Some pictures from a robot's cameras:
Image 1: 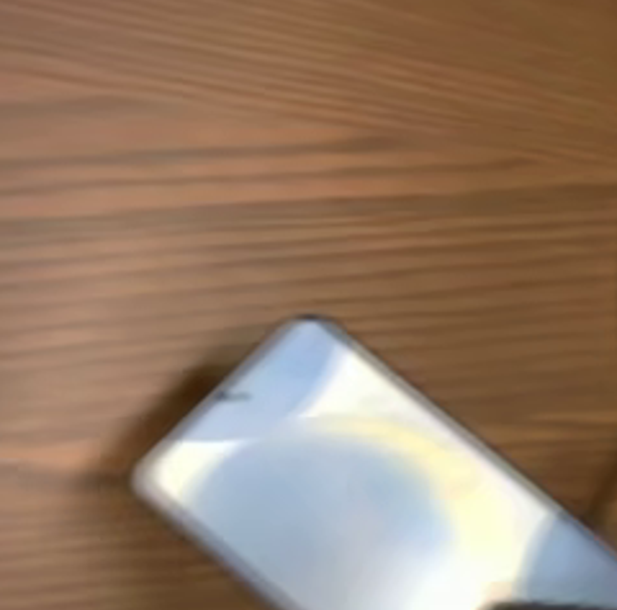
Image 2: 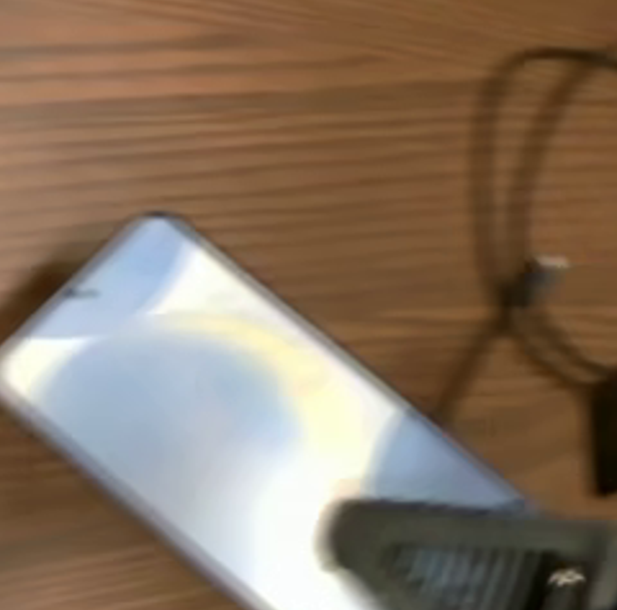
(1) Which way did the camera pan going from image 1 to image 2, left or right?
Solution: right
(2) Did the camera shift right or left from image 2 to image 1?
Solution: left
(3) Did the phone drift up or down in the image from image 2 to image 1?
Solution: down
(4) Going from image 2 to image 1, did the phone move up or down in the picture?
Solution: down
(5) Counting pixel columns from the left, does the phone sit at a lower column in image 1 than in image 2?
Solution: no
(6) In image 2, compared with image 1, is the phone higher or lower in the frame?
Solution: higher
